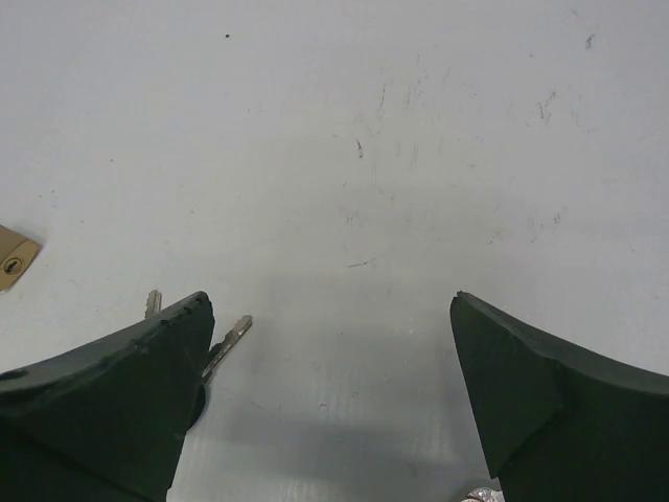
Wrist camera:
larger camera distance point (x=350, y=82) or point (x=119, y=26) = point (x=119, y=26)
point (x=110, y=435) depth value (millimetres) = 82
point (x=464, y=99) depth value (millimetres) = 232
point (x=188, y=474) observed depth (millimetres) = 168
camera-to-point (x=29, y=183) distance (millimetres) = 246
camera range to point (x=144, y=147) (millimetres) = 247
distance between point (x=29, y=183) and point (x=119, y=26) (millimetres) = 140
